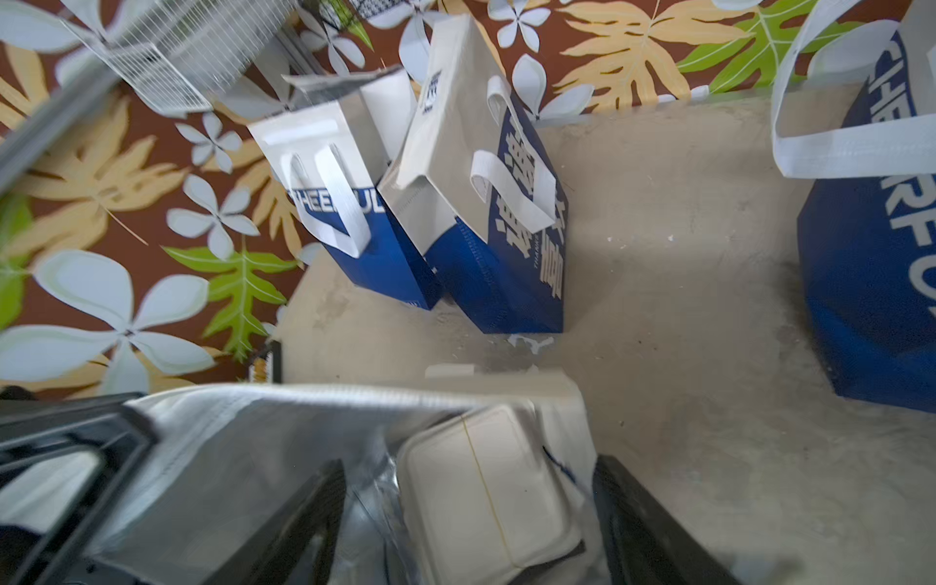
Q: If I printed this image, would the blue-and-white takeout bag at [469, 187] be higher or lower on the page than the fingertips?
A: higher
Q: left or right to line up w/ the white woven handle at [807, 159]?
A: right
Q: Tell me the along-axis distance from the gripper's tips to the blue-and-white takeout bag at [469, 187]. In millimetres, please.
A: 210
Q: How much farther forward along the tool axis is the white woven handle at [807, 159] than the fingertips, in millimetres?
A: 161
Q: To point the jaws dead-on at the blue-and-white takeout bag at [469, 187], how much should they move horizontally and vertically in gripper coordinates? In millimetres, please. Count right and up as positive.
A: (1, 39)
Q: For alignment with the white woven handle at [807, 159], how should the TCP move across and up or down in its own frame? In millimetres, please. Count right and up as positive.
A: (216, 65)
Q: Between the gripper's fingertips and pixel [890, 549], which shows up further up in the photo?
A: the gripper's fingertips
